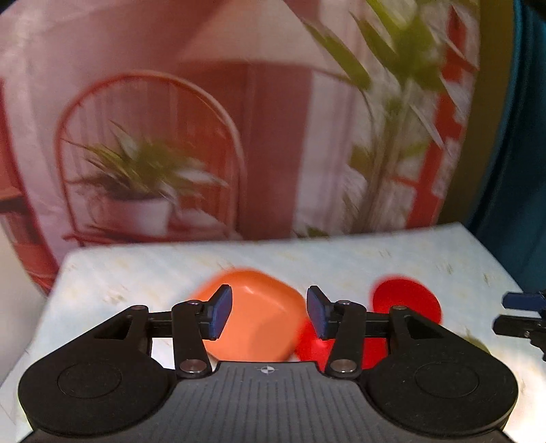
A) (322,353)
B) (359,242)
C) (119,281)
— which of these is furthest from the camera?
(359,242)

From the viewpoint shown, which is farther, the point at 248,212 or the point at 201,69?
the point at 248,212

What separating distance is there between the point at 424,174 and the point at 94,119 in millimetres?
662

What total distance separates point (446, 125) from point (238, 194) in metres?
0.45

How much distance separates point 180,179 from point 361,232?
394 mm

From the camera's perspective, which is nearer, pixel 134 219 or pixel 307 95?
pixel 307 95

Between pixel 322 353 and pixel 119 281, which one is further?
pixel 119 281

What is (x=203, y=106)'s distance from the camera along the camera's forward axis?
0.38 meters

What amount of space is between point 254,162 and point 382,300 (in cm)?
31.1

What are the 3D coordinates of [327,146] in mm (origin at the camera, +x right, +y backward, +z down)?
(105, -434, -144)

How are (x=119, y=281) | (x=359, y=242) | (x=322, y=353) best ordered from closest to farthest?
(x=322, y=353) → (x=119, y=281) → (x=359, y=242)

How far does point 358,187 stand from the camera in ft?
1.58

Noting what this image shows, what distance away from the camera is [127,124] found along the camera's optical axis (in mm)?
374

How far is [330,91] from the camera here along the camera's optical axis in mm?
373

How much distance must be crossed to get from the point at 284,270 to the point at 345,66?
356 mm

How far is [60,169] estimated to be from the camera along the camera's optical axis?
1.299 feet

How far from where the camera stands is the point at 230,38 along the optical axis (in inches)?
12.16

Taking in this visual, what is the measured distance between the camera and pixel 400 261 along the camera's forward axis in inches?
16.97

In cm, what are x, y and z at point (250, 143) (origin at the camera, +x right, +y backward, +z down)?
(-3.1, -42.2, -14.3)

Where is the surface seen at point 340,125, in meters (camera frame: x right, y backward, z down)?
(0.124, -0.409, -0.176)

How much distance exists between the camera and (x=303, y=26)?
30.3 centimetres

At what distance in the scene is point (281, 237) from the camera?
1.801ft

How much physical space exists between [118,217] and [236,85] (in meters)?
0.36
